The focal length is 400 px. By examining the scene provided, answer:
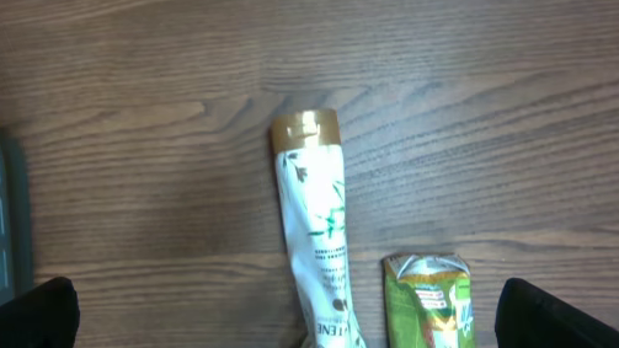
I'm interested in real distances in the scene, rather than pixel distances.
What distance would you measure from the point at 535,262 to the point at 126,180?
0.32 meters

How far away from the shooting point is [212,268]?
0.31 metres

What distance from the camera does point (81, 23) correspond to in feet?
1.03

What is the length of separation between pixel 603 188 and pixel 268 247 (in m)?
0.26

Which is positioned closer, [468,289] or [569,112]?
[468,289]

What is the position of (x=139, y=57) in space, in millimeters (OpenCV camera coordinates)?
(-139, -96, 315)

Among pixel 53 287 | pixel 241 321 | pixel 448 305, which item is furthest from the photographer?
pixel 241 321

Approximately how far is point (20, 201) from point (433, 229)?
1.070ft

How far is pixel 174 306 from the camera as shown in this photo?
31.0 centimetres

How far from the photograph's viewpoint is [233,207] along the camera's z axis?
0.31 m

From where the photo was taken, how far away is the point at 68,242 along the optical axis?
311mm

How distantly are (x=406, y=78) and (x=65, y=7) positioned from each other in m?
0.29

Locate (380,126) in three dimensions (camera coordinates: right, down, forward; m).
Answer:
(0.055, -0.037, 0.314)

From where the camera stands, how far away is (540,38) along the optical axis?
1.037 ft

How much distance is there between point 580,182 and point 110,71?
378 mm

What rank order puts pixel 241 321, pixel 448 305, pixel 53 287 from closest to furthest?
1. pixel 53 287
2. pixel 448 305
3. pixel 241 321

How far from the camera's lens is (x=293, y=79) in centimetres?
31.5

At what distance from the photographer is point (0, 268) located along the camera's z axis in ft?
0.85

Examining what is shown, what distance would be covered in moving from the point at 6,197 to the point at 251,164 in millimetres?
181

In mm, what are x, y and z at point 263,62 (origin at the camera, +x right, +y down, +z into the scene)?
(-37, -89, 315)

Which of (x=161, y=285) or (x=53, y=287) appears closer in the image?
(x=53, y=287)

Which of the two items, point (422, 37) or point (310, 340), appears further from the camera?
point (422, 37)

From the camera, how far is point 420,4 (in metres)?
0.32
